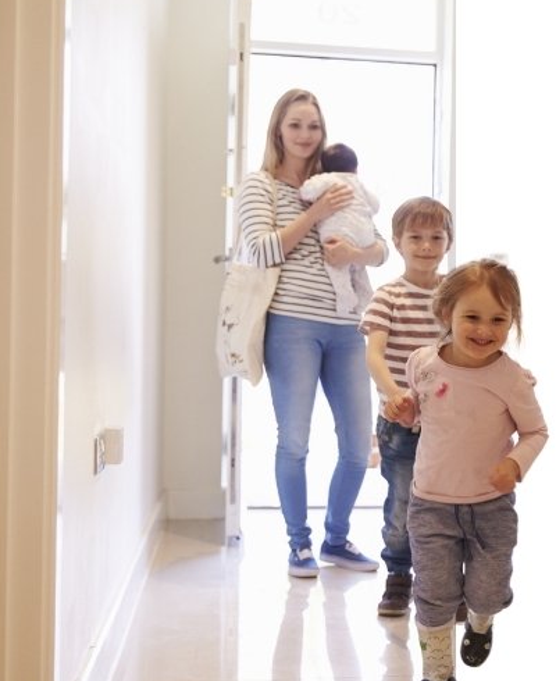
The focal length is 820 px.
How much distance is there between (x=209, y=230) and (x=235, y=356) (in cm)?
82

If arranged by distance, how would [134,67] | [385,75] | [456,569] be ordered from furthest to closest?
[385,75] > [134,67] > [456,569]

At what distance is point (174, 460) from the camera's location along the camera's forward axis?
3138mm

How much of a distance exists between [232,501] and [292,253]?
2.89 ft

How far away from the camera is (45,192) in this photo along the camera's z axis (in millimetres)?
1124

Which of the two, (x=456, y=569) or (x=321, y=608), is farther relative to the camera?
(x=321, y=608)

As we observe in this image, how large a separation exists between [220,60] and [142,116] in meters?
0.88

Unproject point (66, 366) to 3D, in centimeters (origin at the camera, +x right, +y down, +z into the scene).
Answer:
(-33, 4, 129)

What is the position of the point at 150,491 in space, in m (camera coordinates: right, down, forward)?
(-0.42, 0.49, 2.70)

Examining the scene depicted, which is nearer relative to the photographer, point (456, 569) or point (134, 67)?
point (456, 569)

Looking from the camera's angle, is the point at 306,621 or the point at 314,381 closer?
the point at 306,621

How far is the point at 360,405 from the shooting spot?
2469 millimetres

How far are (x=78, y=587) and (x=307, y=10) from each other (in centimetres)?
277

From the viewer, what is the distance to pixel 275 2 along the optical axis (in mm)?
3438

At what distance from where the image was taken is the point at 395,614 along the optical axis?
6.83 feet

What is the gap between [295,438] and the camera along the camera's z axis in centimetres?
246

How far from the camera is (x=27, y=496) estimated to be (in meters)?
1.14

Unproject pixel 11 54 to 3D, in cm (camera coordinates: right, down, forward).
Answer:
(-36, -39, 109)

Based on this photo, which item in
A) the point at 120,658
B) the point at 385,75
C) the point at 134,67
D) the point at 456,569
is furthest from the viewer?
the point at 385,75

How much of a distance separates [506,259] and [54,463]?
689mm

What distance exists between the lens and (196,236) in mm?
3114

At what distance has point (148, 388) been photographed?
2602mm

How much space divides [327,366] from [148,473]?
2.20ft
